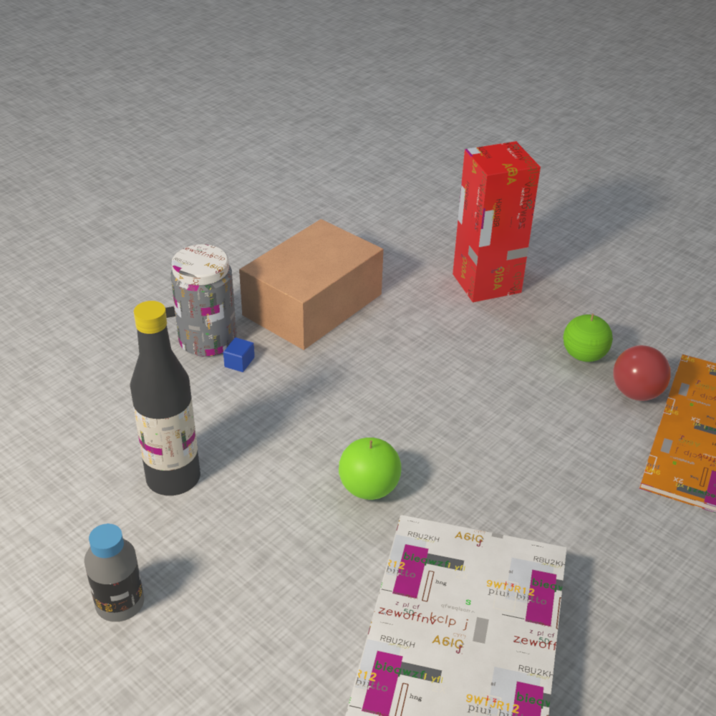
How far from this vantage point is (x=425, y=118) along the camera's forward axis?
1.785m

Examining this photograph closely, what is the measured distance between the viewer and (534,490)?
1122 mm

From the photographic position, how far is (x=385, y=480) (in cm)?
107.2

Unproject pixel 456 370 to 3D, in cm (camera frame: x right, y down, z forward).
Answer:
(12.3, 1.6, 127.3)

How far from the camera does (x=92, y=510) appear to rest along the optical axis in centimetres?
108.8

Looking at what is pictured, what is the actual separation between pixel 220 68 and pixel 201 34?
16.6 cm

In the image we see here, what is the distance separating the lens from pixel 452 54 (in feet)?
6.537

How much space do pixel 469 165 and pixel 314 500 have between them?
0.483 m

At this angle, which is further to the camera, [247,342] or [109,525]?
[247,342]

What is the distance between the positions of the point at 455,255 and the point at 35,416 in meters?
0.591

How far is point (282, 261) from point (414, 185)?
383 mm

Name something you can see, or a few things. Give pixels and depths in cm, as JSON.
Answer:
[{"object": "block", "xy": [238, 354], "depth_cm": 124.8}, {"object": "ball", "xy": [641, 372], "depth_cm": 119.3}]

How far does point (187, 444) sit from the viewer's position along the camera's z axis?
1073 mm

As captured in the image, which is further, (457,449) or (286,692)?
(457,449)

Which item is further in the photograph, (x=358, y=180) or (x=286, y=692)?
(x=358, y=180)

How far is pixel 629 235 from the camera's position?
1.513 meters

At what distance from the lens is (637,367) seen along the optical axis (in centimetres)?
119.5

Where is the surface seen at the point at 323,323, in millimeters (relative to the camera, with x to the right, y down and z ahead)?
(-44, -44, 1305)
